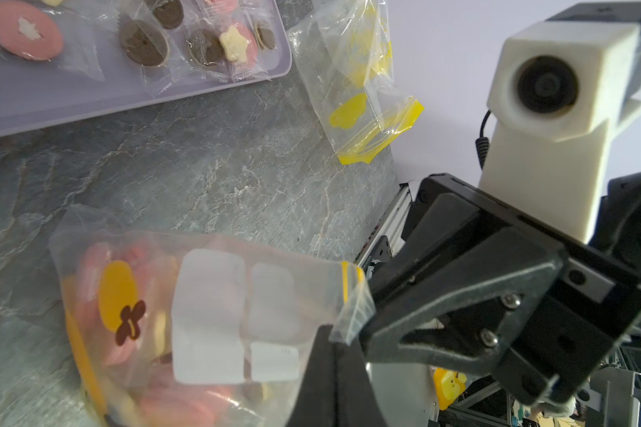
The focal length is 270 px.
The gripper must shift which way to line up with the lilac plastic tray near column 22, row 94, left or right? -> Left for the lilac plastic tray near column 22, row 94.
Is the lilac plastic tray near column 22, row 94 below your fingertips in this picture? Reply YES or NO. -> NO.
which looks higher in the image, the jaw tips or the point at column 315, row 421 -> In the image, the jaw tips appear higher than the point at column 315, row 421.
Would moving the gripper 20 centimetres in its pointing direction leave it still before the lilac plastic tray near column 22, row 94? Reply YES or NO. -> NO
